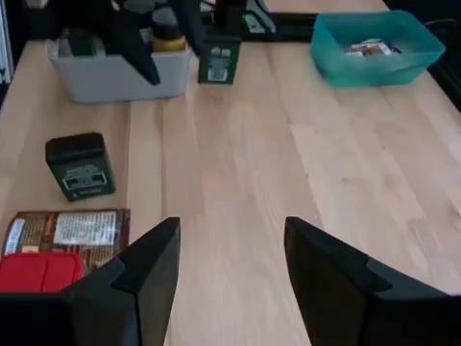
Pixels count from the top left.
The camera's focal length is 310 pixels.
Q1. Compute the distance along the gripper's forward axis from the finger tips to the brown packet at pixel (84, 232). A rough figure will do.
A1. The forward distance from the fingertips along the gripper's axis to the brown packet at pixel (84, 232) is 20 centimeters.

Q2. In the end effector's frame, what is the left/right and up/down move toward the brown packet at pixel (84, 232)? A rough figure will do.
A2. The alignment correction needed for the brown packet at pixel (84, 232) in the gripper frame is 14 centimeters to the left and 12 centimeters down.

